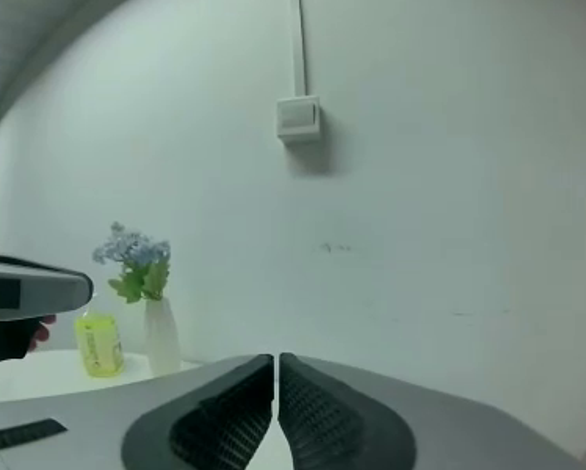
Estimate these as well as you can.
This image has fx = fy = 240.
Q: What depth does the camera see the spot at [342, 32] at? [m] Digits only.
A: 0.476
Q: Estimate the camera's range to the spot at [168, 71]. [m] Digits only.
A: 0.597
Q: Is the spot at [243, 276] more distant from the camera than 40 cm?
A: Yes
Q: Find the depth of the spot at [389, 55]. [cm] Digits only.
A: 45.3
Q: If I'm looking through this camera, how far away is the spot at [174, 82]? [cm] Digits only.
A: 58.9
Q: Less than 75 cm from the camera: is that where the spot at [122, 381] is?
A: Yes
